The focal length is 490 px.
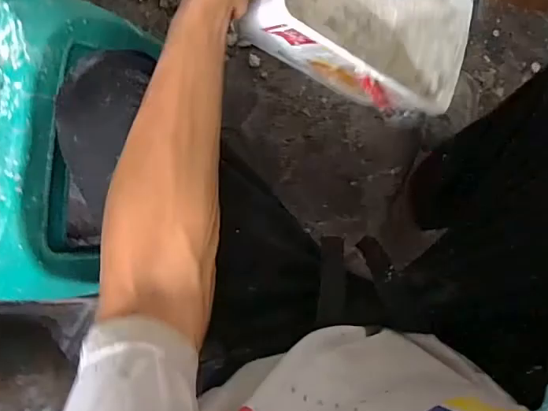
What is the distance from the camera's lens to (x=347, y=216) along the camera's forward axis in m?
0.83

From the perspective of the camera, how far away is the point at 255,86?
0.83 metres

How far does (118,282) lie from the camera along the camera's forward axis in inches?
12.01

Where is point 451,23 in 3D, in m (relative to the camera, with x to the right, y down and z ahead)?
(0.213, -0.218, 0.528)

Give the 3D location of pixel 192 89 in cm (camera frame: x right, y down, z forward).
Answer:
(-6.1, -8.5, 34.7)

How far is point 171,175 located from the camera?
1.075 ft

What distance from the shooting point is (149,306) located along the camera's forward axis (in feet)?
0.98

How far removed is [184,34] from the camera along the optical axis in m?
0.35

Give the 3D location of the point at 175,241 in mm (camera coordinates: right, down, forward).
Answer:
(-65, 24, 317)

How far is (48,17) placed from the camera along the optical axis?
39.9 cm

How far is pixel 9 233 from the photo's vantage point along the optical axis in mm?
389

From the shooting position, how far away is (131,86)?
370 mm
